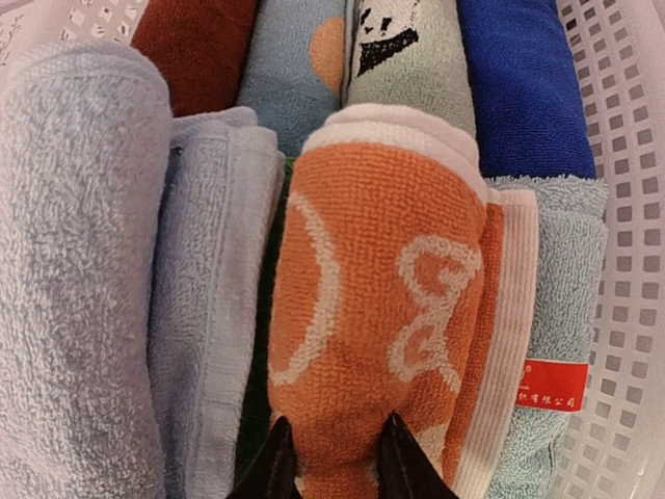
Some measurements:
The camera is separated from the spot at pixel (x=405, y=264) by 7 cm.
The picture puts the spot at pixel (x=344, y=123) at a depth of 8 cm.
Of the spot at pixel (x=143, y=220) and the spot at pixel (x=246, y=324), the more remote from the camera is the spot at pixel (x=246, y=324).
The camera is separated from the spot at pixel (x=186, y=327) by 9 cm.
